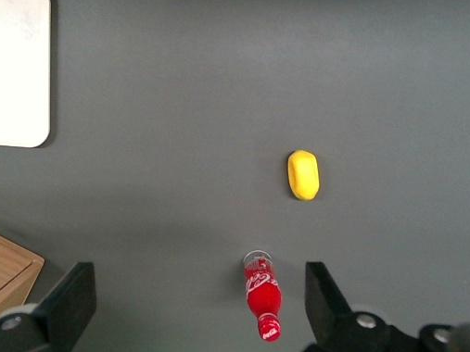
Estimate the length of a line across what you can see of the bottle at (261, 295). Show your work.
Physical size ≈ 4.8 cm
Edge pixels: (247, 297), (280, 294)
Size in pixels = sqrt((280 - 247)^2 + (297 - 294)^2) = 33 px
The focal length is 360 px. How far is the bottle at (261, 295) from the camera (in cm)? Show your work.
Distance from the camera = focal length * physical size / size in pixels = 360 * 4.8 / 33 = 52.4 cm
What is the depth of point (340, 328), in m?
0.09
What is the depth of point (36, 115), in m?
0.59
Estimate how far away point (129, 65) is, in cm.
58.4
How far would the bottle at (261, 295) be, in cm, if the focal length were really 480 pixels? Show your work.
Distance from the camera = focal length * physical size / size in pixels = 480 * 4.8 / 33 = 69.8 cm
